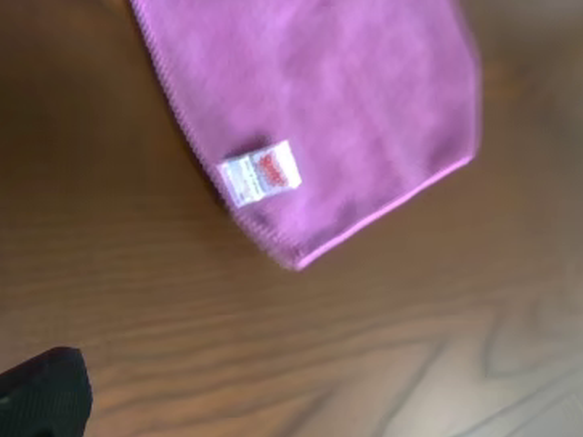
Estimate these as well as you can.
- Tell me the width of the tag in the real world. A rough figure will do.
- 2 centimeters
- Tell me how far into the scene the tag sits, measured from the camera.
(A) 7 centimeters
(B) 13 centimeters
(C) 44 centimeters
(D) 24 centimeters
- (D)
